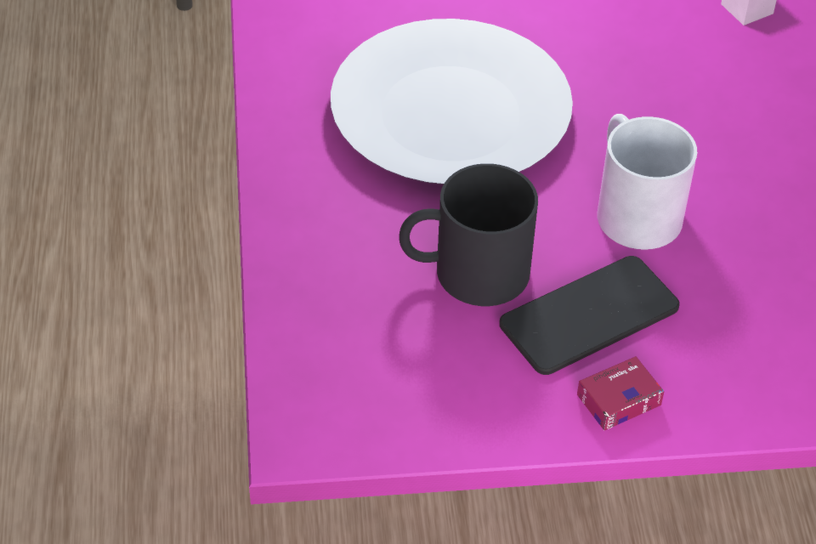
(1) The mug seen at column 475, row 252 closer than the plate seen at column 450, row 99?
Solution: yes
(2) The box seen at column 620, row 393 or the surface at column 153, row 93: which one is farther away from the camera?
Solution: surface at column 153, row 93
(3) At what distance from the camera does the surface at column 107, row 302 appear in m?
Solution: 2.55
